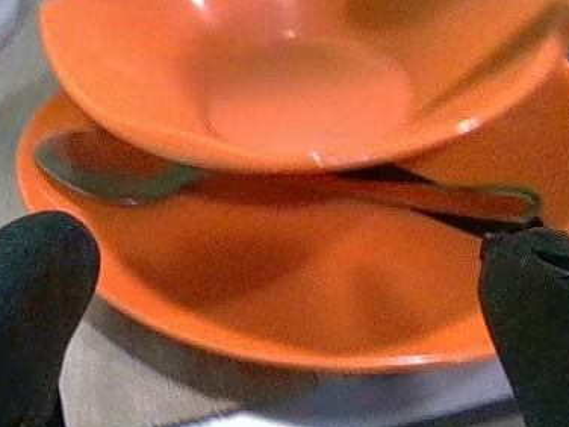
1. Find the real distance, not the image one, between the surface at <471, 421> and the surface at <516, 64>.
That's roughly 10.9 cm.
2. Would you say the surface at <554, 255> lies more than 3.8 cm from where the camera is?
yep
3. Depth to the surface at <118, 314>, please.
Maybe 20.3 cm.
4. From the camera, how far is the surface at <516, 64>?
Around 19.8 cm.
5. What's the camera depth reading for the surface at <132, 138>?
The depth is 16.8 cm.
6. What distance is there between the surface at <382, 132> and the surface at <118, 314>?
Looks like 11.9 cm.
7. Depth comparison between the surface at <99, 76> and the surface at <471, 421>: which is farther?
The surface at <99, 76> is farther.
